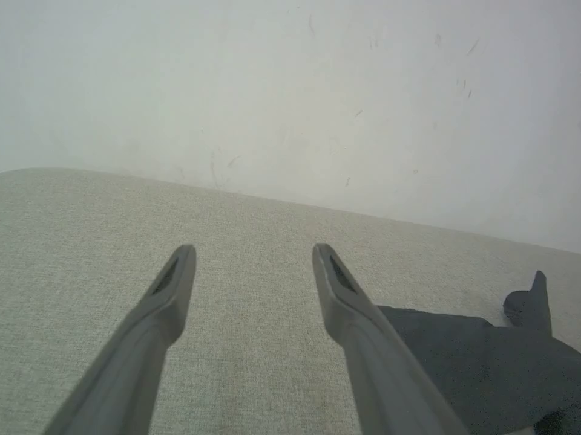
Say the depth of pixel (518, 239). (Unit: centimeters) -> 75.2 cm
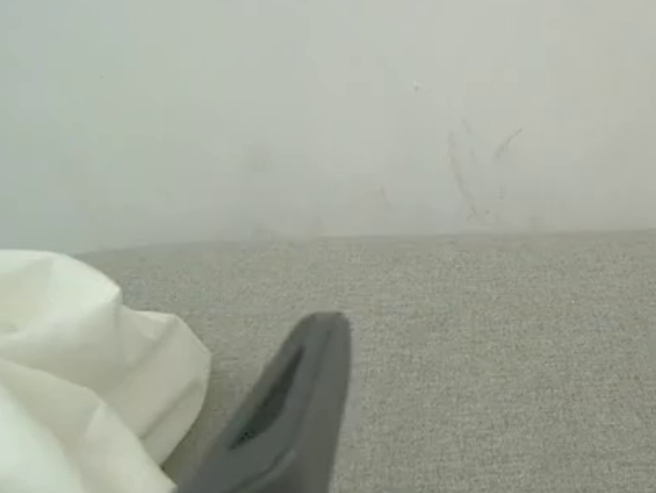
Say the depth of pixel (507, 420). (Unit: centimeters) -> 31.0 cm
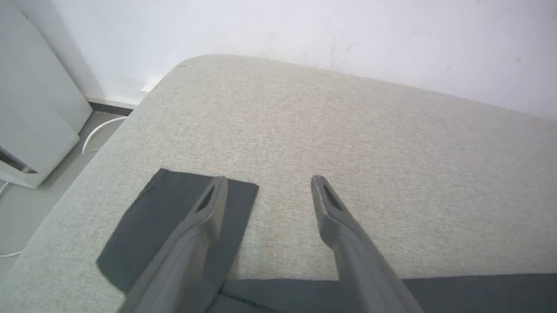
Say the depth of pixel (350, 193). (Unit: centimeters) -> 21.2 cm
